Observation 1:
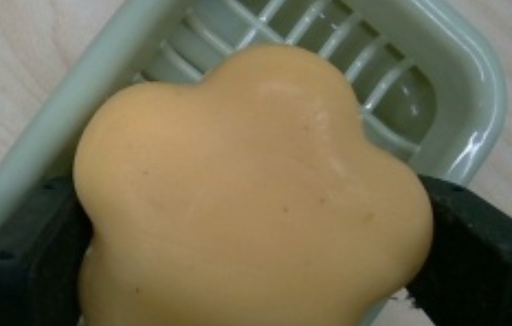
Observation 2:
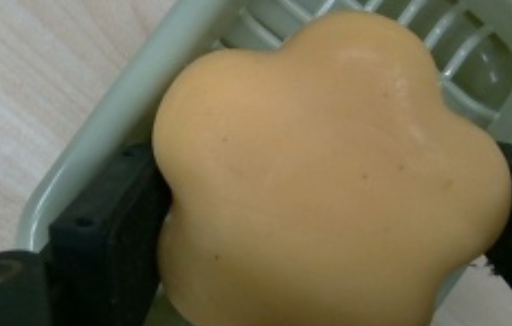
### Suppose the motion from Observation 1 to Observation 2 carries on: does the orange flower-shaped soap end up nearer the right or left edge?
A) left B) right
B

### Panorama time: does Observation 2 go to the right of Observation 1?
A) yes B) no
B

